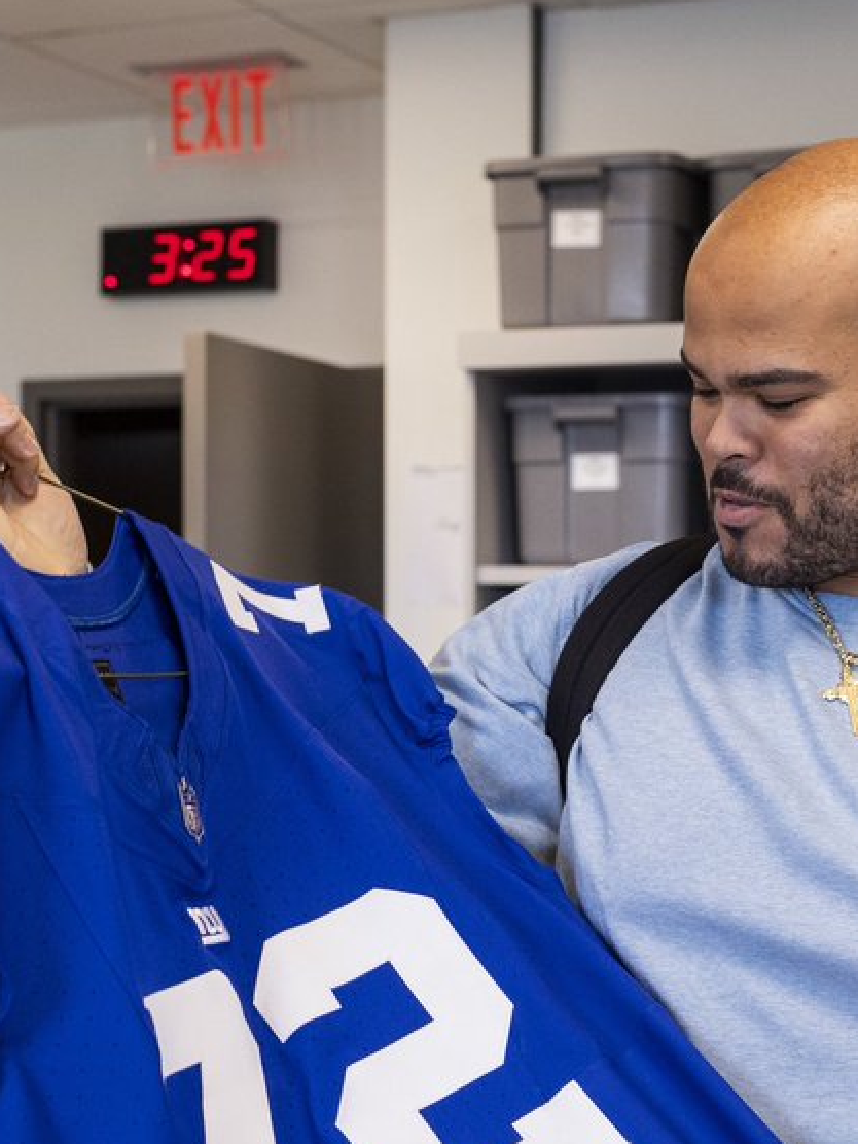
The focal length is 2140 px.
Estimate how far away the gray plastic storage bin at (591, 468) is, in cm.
344.1
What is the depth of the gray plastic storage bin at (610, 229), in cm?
344.1
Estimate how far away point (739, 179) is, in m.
3.432
